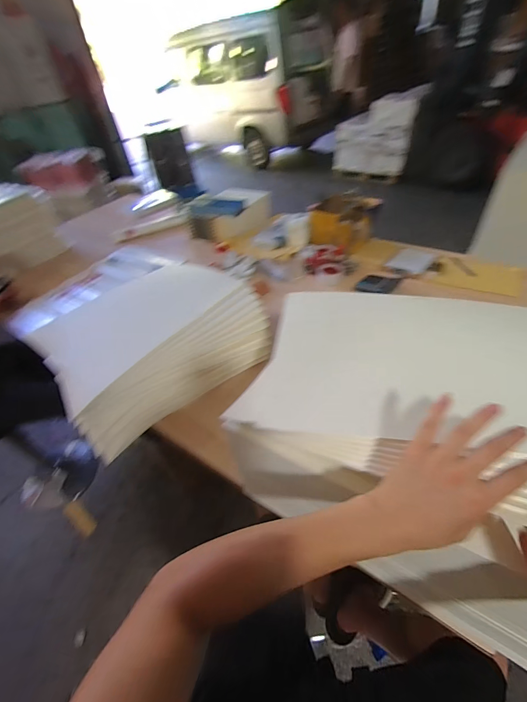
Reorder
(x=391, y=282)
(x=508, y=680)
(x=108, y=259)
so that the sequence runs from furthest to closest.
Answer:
1. (x=108, y=259)
2. (x=391, y=282)
3. (x=508, y=680)

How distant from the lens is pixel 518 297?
1.072 metres

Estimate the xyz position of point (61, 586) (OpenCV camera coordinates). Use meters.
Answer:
(-0.891, 1.039, 1.342)

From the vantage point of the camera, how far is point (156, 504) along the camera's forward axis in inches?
59.84

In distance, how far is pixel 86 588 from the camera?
1377 mm

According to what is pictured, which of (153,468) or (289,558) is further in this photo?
(153,468)

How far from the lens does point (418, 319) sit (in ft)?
2.156

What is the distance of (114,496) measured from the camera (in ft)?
5.072

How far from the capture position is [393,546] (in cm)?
29.2

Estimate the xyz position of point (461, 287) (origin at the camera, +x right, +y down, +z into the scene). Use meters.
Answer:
(0.701, -0.226, 1.134)

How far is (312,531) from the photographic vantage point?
314 mm

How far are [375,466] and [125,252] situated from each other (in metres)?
1.593

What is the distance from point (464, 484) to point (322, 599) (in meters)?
0.897

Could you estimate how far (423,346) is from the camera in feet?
2.156

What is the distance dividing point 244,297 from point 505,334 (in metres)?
0.622

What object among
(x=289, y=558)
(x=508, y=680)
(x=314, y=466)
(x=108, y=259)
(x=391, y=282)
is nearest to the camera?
(x=289, y=558)

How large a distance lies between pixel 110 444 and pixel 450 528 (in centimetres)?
75.2

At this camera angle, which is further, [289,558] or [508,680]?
[508,680]

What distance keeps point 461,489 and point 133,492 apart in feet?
5.394

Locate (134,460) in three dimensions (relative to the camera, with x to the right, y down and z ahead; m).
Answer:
(-0.682, 0.578, 1.632)

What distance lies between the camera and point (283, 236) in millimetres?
1441

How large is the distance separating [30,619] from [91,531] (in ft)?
1.176
